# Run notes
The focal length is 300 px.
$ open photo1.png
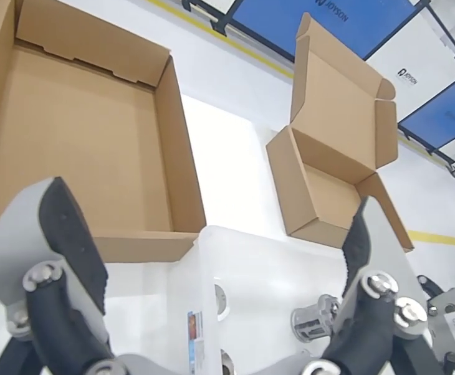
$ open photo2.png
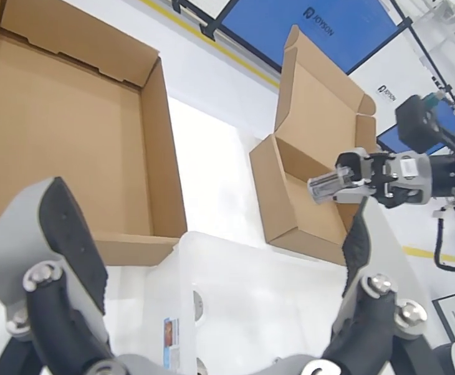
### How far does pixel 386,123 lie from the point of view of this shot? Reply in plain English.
Depth: 139.0 inches.

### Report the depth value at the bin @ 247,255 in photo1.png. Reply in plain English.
I'd estimate 15.0 inches.

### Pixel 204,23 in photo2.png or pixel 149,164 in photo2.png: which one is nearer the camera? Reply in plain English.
Pixel 149,164 in photo2.png is closer.

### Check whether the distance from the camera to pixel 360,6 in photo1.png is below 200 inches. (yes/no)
yes

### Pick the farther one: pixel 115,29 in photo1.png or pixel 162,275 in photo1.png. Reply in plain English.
Pixel 115,29 in photo1.png sits farther back.

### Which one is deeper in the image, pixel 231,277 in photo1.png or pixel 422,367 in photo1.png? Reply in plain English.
Looks like pixel 231,277 in photo1.png.

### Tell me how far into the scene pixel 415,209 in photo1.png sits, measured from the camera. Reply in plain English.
105.6 inches.

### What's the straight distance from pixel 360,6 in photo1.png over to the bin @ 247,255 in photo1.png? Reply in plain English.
It comes to 105.5 inches.

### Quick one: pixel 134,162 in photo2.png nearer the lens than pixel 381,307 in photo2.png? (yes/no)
no

